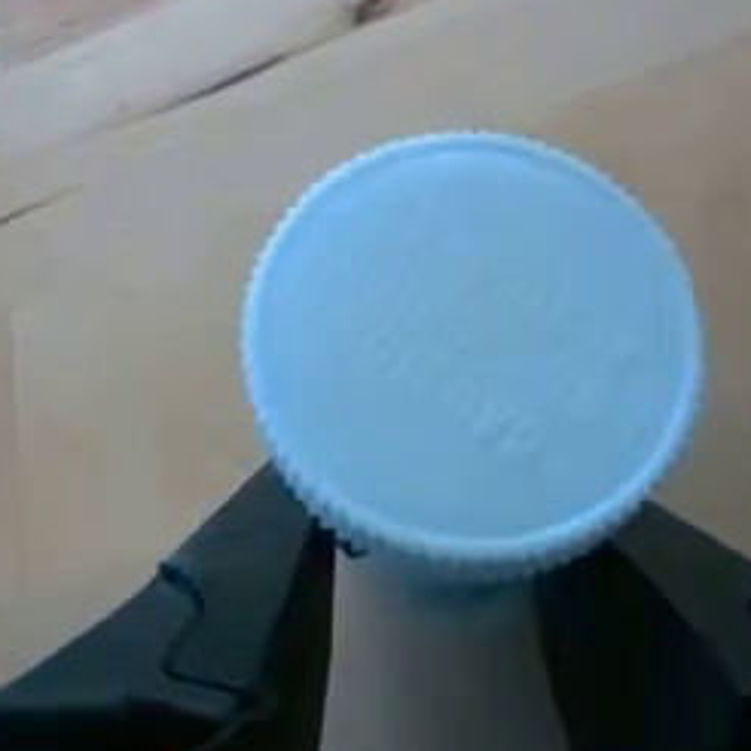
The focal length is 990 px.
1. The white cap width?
3.0 cm
